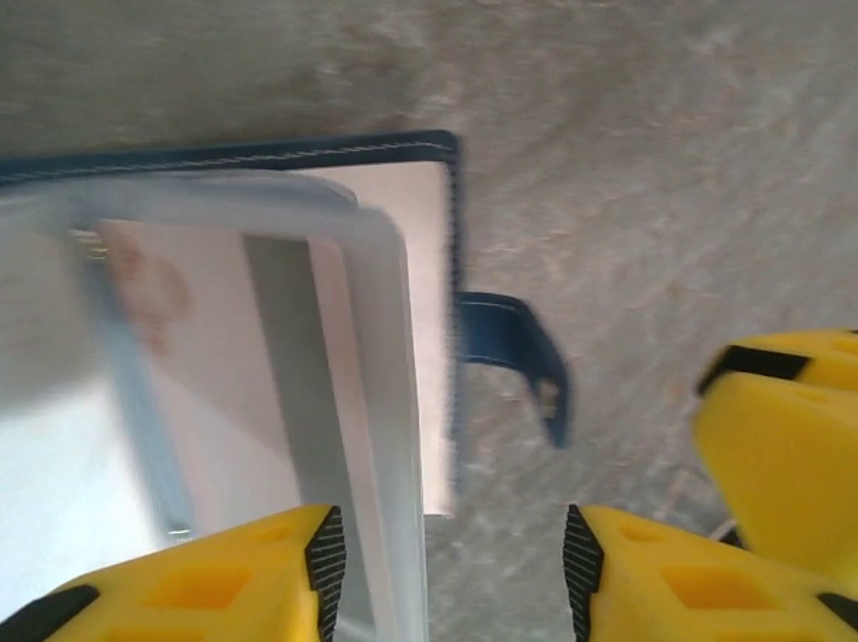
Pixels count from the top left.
> How much lateral travel brings the tool tip in line with the pale credit card at pixel (200,366) in centimetres? Leave out the unit. Positive means right.
-5.7
> up or down, tool frame, gripper line to the pale credit card at pixel (200,366), how far
In centimetres, please. Leave out the unit. Positive means down.
-0.9
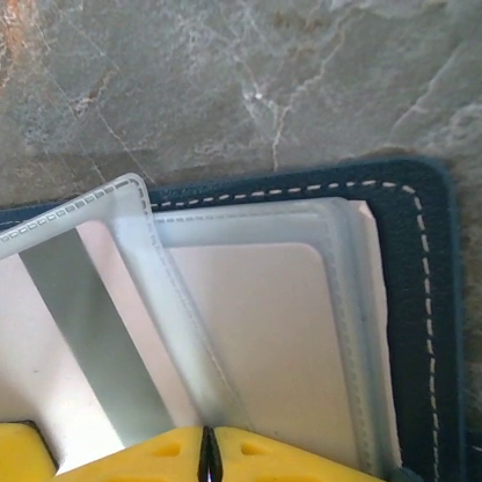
> How much lateral travel brings the tool tip in line with the dark blue card holder at pixel (423,348) in centimetres? Leave out the unit. Positive means right.
+3.0
> up or down, tool frame, gripper line to the dark blue card holder at pixel (423,348), how far
In centimetres, please. Leave out the unit. Use signs: + is down.
-3.5
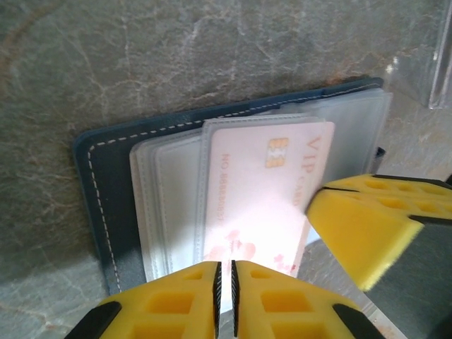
> How much lateral travel brings the tool tip in line with the pale pink credit card at pixel (265,191) in centimetres? Leave out the unit. Positive means right.
+1.5
> up or down, tool frame, gripper line to the navy cover at pixel (99,191), how far
In centimetres, please. Leave out the unit. Count down as positive.
-3.2
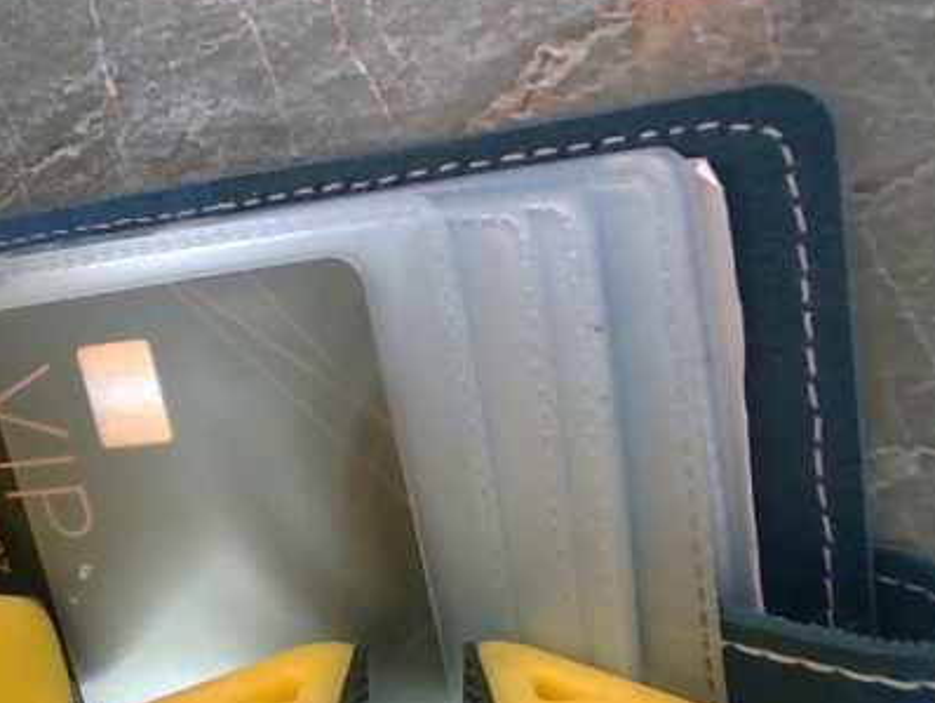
> How much lateral travel brings the tool tip in line with the card holder at pixel (806,370) in centimetres? Leave out the unit. Count right as positive.
+3.1
> up or down, tool frame, gripper line to the card holder at pixel (806,370), how far
In centimetres, please. Leave out the unit. Count down as positive.
-3.7
